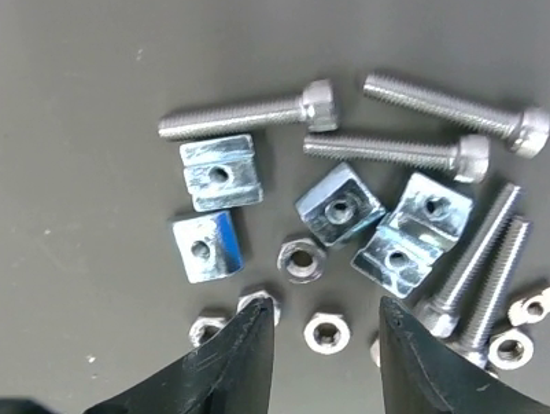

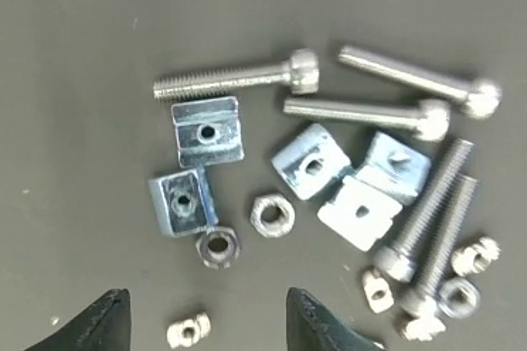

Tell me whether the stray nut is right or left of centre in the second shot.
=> Left.
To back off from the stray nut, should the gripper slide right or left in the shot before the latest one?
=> Left.
